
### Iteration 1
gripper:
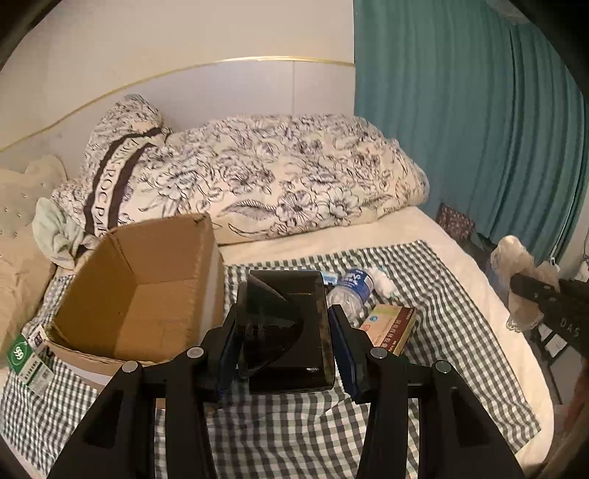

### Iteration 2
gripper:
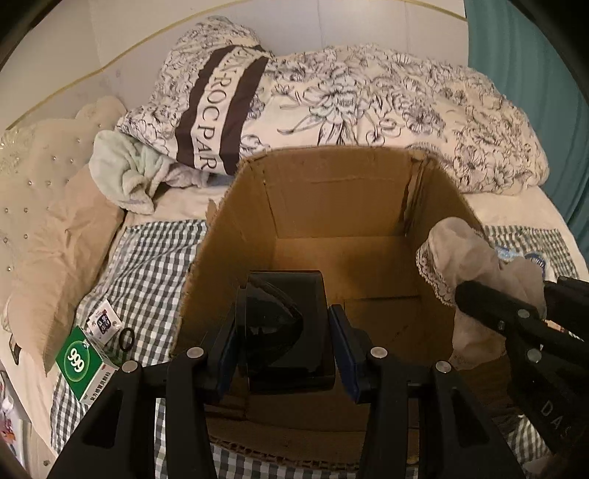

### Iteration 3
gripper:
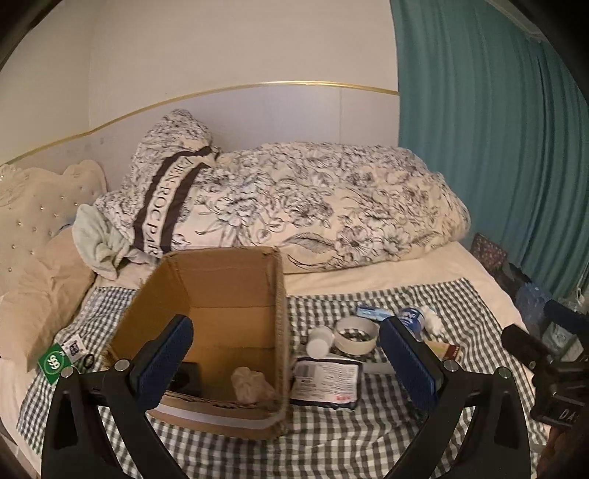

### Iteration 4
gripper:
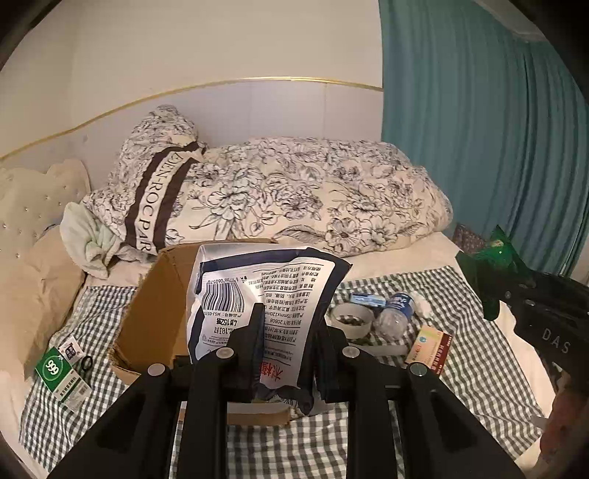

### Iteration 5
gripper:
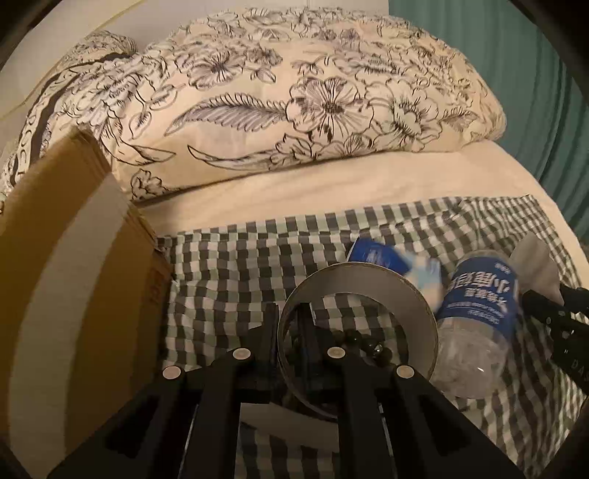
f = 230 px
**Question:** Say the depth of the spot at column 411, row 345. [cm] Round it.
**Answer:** 13

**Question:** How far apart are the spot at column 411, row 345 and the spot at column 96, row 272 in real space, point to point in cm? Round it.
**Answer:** 20

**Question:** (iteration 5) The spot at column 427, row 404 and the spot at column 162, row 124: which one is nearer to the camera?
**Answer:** spot at column 427, row 404

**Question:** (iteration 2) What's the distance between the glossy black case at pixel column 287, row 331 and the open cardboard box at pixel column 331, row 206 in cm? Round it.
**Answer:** 22

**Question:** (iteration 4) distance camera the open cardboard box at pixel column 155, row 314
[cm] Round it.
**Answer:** 33

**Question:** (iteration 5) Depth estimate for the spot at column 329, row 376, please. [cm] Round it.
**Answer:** 7

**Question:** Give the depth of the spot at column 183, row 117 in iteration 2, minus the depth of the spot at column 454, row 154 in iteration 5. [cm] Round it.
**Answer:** 6

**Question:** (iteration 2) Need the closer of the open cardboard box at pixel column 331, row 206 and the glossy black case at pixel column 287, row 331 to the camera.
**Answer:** glossy black case

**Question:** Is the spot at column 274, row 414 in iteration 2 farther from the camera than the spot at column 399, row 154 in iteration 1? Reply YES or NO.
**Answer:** NO

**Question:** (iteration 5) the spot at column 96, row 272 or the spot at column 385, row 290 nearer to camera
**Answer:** spot at column 96, row 272

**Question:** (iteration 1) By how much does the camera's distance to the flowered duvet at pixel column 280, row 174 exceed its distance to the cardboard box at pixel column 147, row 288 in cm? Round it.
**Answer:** 13

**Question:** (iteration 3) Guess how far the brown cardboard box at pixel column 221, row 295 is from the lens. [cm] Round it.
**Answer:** 45

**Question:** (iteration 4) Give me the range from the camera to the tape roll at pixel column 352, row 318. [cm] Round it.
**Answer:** 44

